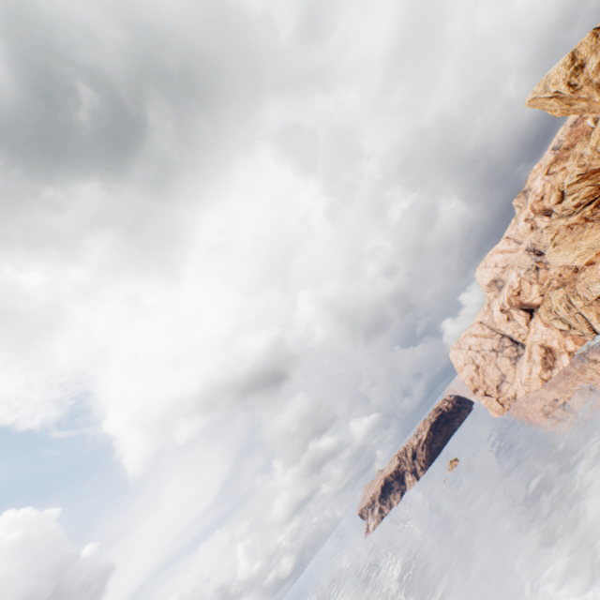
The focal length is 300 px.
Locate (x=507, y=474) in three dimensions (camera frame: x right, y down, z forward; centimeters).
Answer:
(5235, 4408, 7562)

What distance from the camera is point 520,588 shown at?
46.0 m

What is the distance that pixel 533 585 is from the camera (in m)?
44.2

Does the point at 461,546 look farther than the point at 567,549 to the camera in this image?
Yes

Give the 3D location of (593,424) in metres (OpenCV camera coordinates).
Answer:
(57.59, 24.34, 58.78)

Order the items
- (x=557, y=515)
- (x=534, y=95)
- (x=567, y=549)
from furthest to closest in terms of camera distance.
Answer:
(x=534, y=95)
(x=557, y=515)
(x=567, y=549)

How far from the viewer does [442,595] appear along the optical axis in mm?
63594

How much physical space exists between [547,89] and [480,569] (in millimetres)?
90854

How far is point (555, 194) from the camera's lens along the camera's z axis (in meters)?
78.8

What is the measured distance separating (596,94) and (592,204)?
38583 millimetres

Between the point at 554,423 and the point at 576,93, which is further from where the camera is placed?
the point at 554,423

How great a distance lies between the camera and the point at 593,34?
46531 mm

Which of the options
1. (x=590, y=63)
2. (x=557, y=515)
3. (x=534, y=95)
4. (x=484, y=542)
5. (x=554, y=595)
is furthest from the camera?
(x=484, y=542)

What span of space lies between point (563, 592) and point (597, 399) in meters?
41.4

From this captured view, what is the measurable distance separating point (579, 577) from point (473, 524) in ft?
131

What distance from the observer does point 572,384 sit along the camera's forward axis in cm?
7894

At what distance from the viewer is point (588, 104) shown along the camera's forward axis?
53844 millimetres

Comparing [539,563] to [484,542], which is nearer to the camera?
[539,563]

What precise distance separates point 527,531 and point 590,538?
1535 cm

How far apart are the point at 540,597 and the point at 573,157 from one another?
85.0 metres

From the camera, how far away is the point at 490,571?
55.1 meters

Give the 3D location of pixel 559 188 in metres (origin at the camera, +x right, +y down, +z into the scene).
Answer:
(67.23, -28.81, 77.81)

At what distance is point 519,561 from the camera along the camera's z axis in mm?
50312
